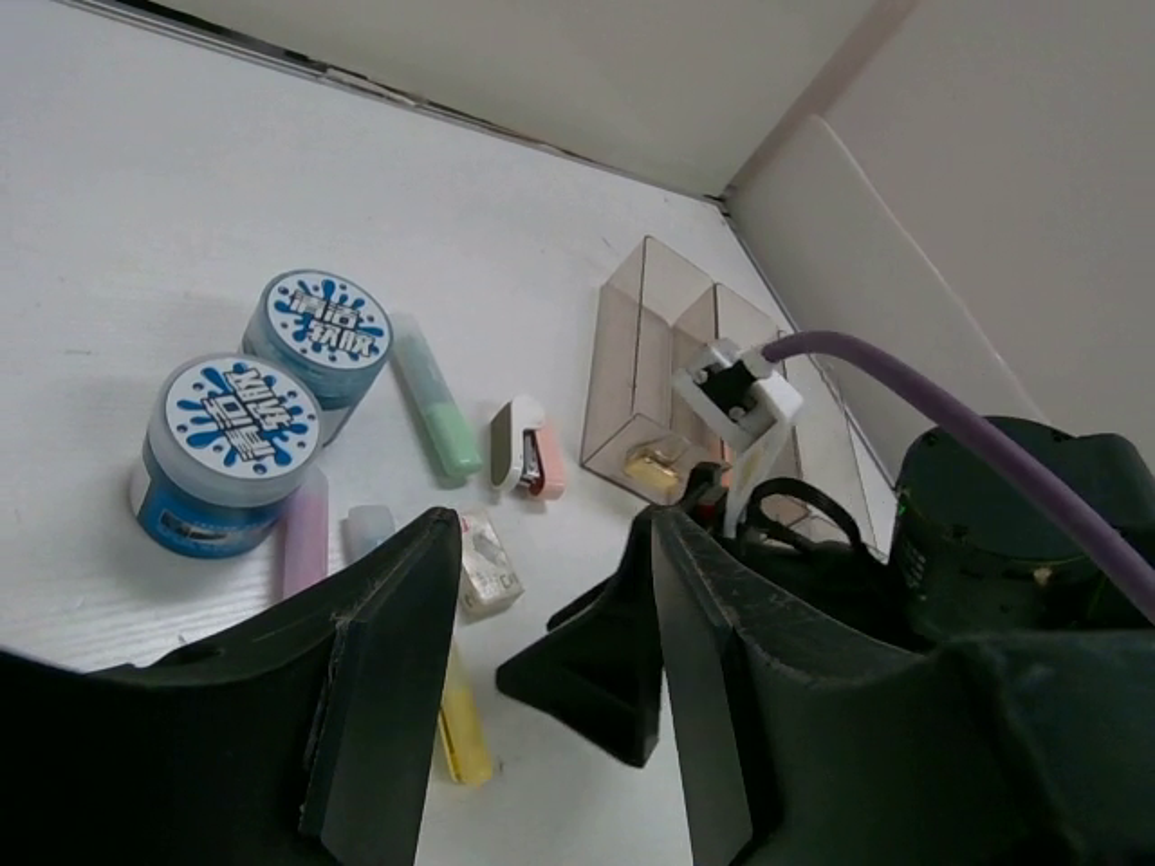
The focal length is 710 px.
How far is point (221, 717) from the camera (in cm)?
5.3
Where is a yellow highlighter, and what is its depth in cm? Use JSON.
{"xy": [459, 722], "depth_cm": 32.2}
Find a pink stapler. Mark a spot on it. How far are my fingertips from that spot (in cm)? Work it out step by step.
Where the fingertips would meet: at (554, 520), depth ≈ 14.9 cm
Pink stapler: at (527, 460), depth ≈ 43.1 cm
Forward = object depth − fingertip depth = 43.1 − 14.9 = 28.2 cm
Right of the fingertips ≈ -2.7 cm
Down from the fingertips ≈ -0.5 cm
Straight-line distance = √(forward² + right² + down²) = √(28.2² + (-2.7)² + (-0.5)²) = 28.3 cm
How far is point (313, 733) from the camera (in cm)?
7.0
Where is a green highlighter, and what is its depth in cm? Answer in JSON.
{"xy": [452, 433], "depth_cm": 41.0}
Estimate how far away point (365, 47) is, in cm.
58.0
